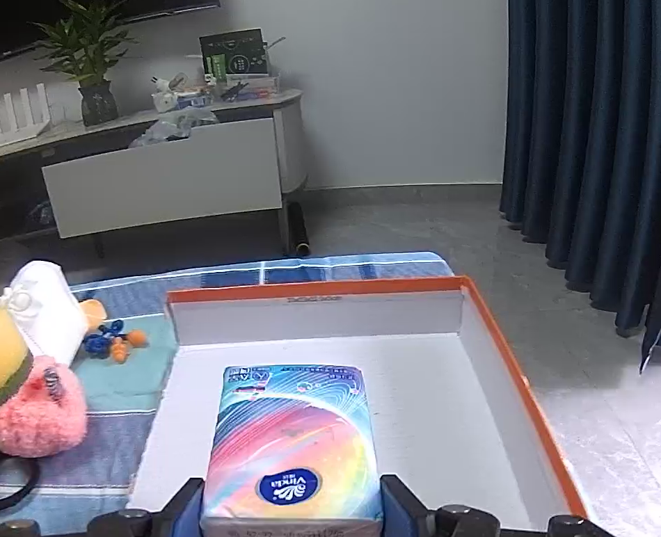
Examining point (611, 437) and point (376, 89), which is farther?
point (376, 89)

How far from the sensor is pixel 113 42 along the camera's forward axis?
1.311 m

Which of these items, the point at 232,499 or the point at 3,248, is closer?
the point at 232,499

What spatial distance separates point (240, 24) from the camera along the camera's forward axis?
1507 mm

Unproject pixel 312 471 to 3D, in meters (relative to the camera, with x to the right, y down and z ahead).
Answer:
(-0.004, 0.051, 0.124)

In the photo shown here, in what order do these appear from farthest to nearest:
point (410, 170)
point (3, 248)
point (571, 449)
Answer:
1. point (410, 170)
2. point (3, 248)
3. point (571, 449)

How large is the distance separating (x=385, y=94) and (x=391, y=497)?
1.685 meters

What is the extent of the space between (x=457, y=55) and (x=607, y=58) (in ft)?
2.221

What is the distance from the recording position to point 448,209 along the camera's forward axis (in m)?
1.797

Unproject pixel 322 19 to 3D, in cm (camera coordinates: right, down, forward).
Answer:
(-1.1, -80.6, 153.0)

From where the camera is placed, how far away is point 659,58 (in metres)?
0.825

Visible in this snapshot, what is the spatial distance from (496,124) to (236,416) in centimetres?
178.7

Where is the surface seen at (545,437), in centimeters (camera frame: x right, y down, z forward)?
(11.2, 8.1, 23.9)

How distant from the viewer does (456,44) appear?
1.586 m

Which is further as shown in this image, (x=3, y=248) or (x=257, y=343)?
(x=3, y=248)

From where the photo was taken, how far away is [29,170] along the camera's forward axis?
4.383ft

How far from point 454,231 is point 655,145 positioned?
782 millimetres

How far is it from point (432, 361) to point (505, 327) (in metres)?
0.826

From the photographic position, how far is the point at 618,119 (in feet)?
3.428

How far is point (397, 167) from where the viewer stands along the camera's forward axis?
179.0cm

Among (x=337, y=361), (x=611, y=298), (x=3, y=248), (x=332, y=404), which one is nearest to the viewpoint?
(x=332, y=404)

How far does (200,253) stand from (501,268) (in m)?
0.875

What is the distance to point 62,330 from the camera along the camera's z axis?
37.9cm
